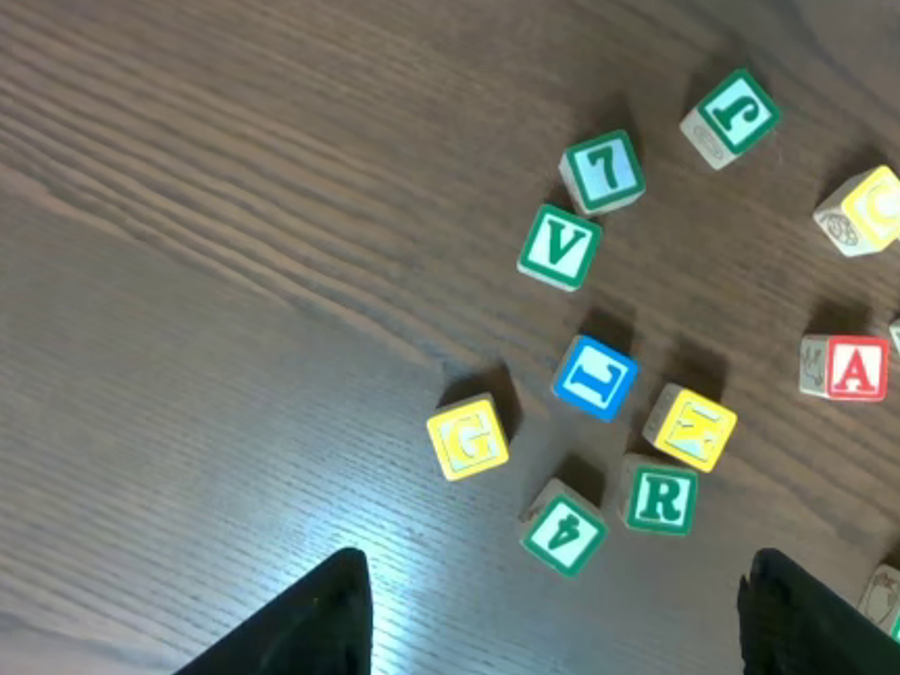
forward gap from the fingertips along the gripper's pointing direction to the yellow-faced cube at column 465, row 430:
0.186m.
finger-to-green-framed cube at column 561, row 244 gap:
0.224m.
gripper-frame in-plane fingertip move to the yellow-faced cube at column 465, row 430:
Left by 0.038m, then down by 0.095m.
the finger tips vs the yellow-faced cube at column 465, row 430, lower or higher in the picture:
Lower.
